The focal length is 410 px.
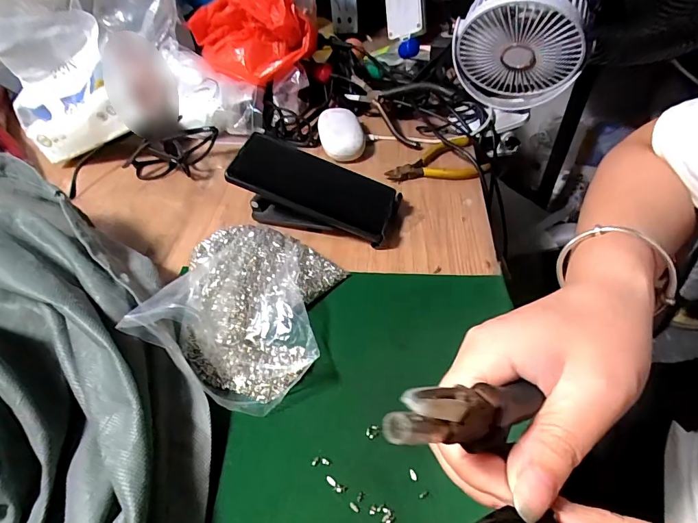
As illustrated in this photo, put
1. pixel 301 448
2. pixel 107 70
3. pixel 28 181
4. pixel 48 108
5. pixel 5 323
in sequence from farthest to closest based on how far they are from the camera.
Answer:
pixel 48 108 → pixel 107 70 → pixel 28 181 → pixel 5 323 → pixel 301 448

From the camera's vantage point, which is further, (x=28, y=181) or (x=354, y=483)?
(x=28, y=181)

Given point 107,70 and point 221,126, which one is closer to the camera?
point 107,70

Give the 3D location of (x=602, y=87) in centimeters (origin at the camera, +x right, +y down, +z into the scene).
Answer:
(67.9, -46.6, 109.1)

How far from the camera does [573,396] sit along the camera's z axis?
0.148 metres

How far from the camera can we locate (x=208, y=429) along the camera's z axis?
0.283 m

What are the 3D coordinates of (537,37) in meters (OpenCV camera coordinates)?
(0.217, -0.259, 0.468)

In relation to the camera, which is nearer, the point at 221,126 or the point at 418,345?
the point at 418,345

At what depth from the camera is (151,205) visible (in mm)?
486

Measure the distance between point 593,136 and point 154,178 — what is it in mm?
1226

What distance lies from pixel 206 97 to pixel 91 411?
1.377 ft

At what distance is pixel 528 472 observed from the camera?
5.61 inches

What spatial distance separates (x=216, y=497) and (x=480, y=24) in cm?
53.8

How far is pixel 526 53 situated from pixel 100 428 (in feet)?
1.839

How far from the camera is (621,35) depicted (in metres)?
0.764

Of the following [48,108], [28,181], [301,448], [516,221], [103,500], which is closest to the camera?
[103,500]

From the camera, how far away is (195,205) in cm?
47.9

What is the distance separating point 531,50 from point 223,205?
407 mm

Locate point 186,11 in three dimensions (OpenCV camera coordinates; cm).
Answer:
(-31.6, -48.6, 78.8)

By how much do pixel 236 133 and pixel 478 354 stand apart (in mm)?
507

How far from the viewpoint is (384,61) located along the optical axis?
627mm

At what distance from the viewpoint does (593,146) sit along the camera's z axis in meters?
1.228

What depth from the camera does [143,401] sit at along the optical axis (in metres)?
0.259
